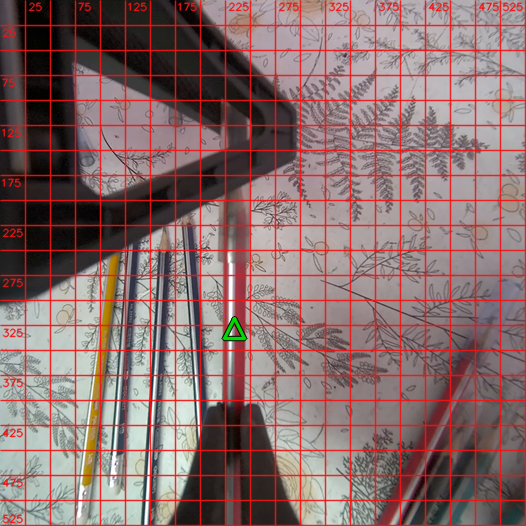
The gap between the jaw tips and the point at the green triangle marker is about 30mm.
